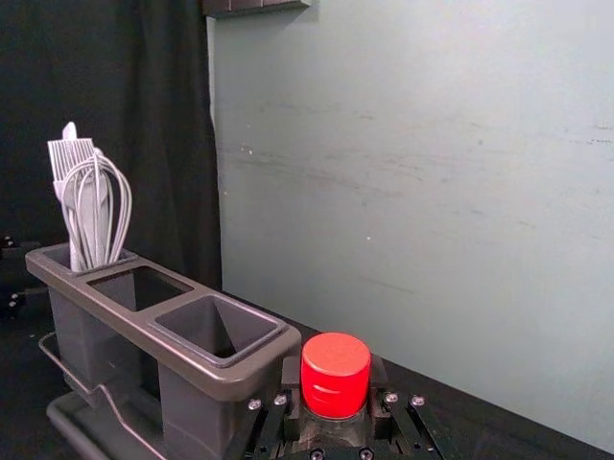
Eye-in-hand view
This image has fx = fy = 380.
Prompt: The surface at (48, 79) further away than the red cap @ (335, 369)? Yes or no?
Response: Yes

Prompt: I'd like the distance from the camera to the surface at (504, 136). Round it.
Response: 59 centimeters

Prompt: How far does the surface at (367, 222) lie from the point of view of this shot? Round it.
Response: 76 centimeters

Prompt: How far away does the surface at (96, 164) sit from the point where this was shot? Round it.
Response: 26 centimeters

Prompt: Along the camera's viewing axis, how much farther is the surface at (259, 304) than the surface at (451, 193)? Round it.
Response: 34 centimeters

